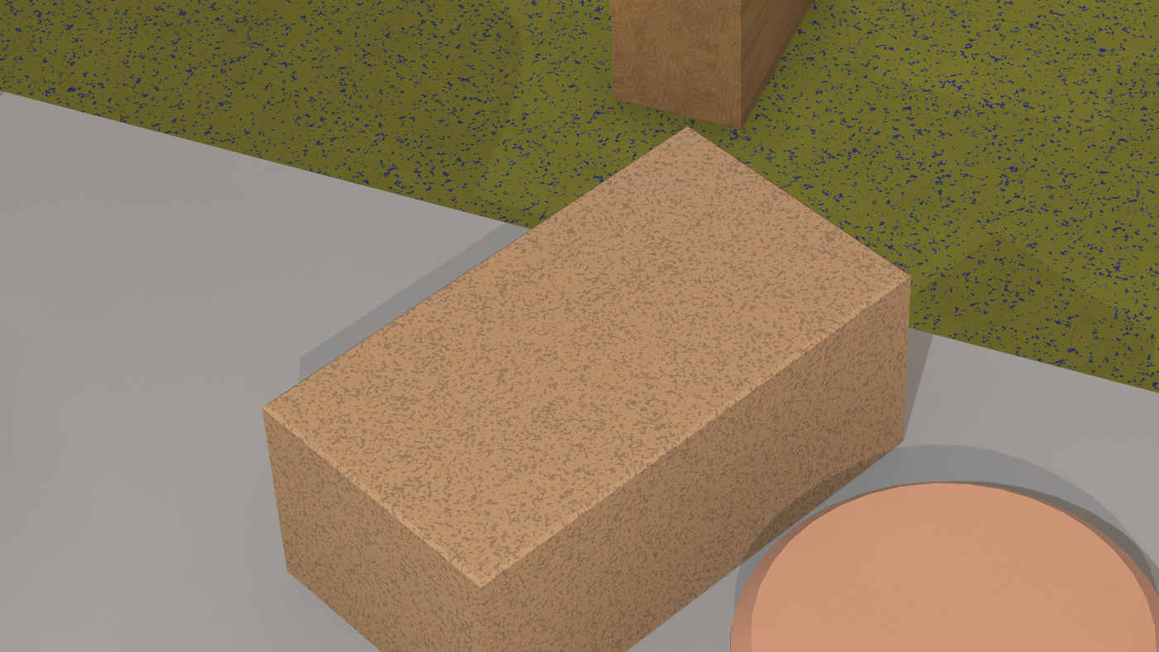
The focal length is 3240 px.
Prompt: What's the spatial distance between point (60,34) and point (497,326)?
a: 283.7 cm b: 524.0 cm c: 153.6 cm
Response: c

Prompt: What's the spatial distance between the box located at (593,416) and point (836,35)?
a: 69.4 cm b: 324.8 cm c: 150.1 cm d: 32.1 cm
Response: c

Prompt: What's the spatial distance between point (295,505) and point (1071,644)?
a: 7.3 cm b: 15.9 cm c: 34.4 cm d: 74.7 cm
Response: b

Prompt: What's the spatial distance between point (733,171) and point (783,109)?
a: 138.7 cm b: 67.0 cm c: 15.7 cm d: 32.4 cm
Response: a

